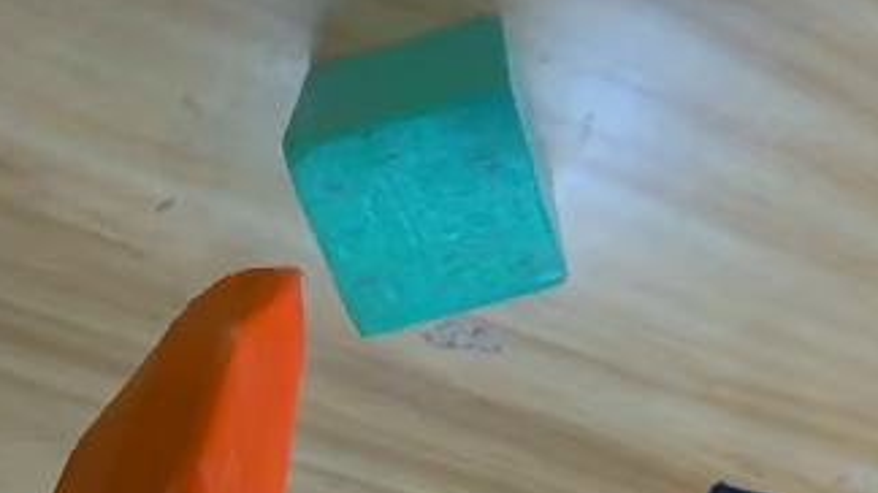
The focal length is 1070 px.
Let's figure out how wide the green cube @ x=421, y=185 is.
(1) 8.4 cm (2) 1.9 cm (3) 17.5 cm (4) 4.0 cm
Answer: 4
